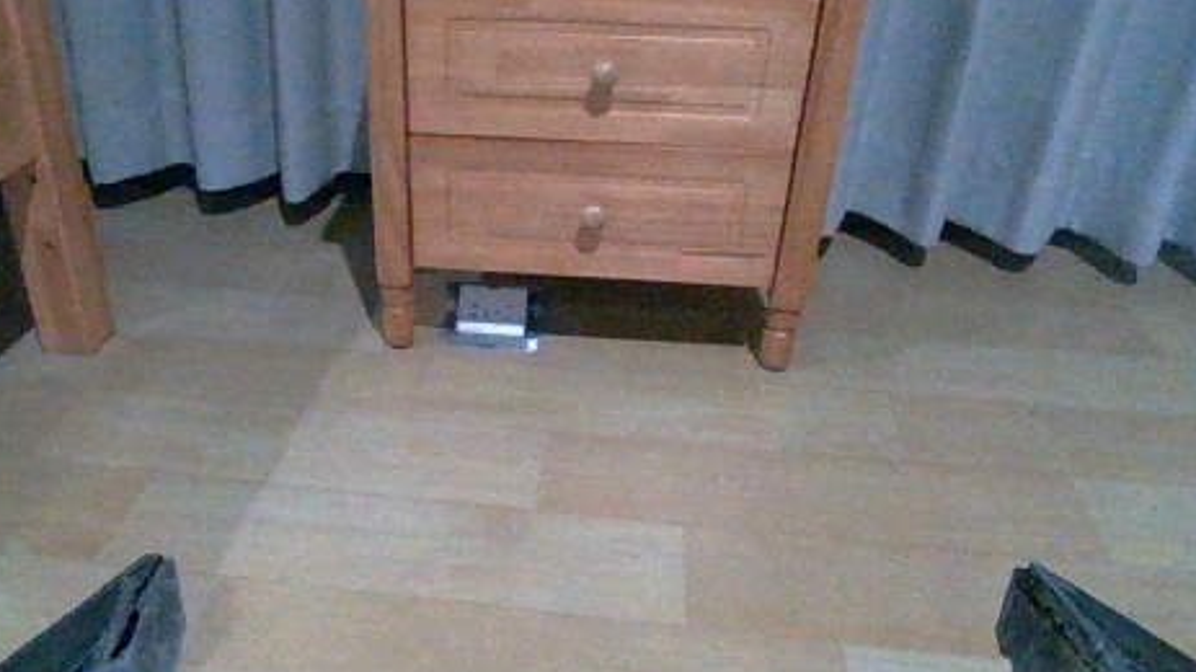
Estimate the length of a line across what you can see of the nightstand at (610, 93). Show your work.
Physical size: about 42.8 cm
Endpoints: (371, 79), (843, 108)
Size in pixels = sqrt((843 - 371)^2 + (108 - 79)^2) = 473 px
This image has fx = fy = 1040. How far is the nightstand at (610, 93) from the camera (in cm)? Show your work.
Distance = focal length * physical size / size in pixels = 1040 * 42.8 / 473 = 94.1 cm
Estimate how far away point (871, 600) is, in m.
0.817
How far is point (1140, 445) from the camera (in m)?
0.997
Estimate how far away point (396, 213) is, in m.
1.021
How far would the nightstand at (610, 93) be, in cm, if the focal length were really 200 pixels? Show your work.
Distance = focal length * physical size / size in pixels = 200 * 42.8 / 473 = 18.1 cm
